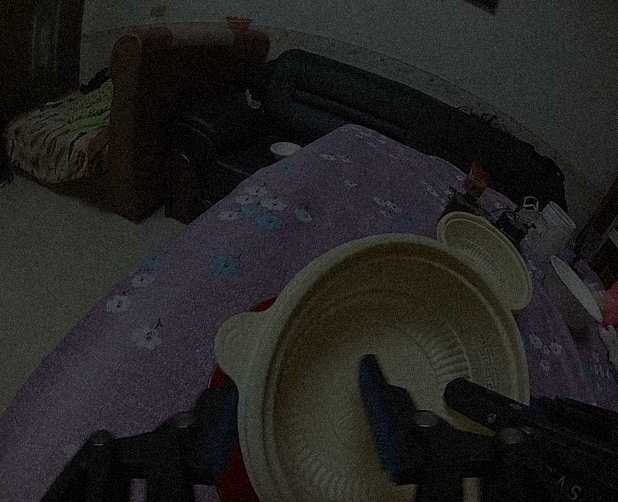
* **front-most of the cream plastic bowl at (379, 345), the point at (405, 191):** The cream plastic bowl at (379, 345)
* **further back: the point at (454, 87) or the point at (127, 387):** The point at (454, 87)
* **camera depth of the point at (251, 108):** 137.8 centimetres
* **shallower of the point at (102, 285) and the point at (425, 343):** The point at (425, 343)
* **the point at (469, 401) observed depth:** 11.6 centimetres
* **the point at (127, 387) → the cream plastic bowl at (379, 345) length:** 15.1 centimetres
